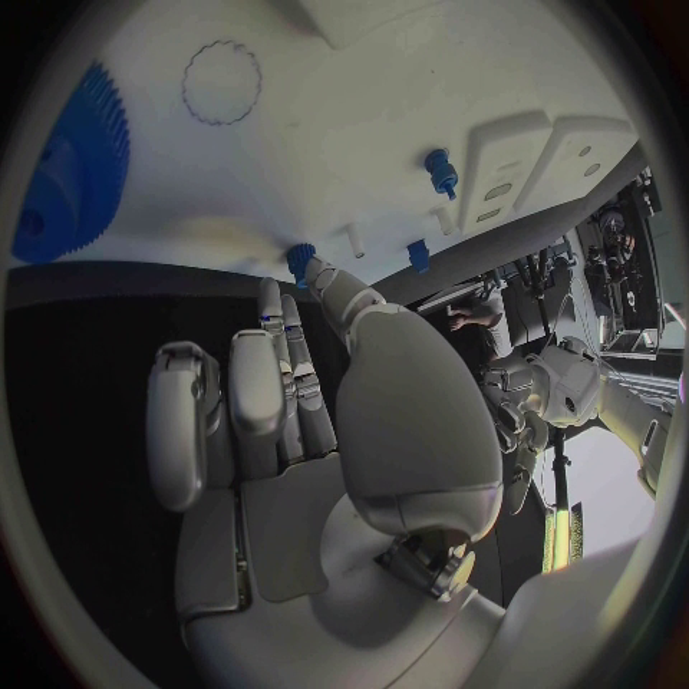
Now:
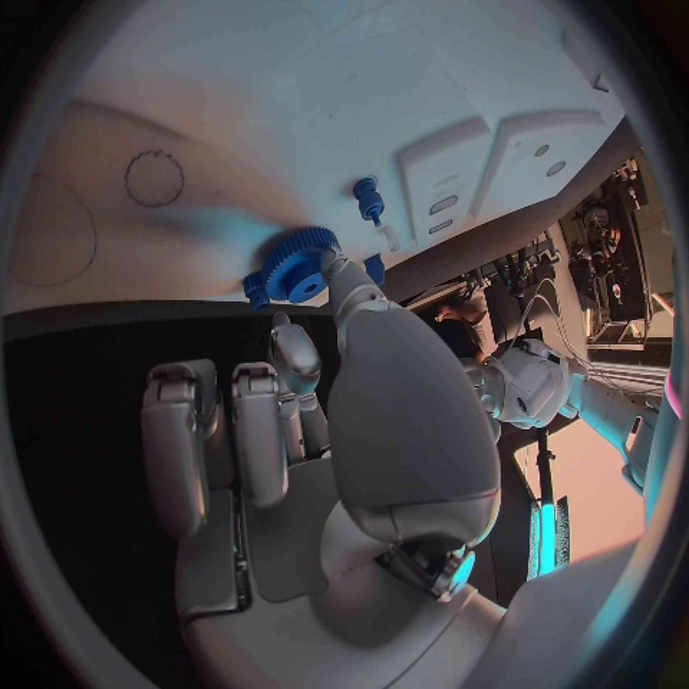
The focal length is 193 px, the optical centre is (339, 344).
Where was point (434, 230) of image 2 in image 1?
[481, 218]
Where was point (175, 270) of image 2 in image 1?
[215, 227]
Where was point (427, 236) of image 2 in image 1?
[473, 224]
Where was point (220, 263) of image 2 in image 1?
[269, 225]
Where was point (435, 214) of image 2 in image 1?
[488, 201]
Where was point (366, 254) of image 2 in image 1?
[412, 238]
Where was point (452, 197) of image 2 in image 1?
[507, 185]
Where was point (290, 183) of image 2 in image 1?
[373, 135]
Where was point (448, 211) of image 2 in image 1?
[499, 199]
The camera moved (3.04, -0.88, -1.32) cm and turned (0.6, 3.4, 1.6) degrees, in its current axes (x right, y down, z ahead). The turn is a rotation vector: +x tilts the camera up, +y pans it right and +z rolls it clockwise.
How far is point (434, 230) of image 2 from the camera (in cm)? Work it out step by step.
Match in image 1: (481, 218)
Lens distortion: too large to triangulate
Depth: about 15.4 cm
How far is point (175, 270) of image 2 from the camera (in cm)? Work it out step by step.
Match in image 1: (215, 227)
Lens distortion: too large to triangulate
Depth: about 8.8 cm
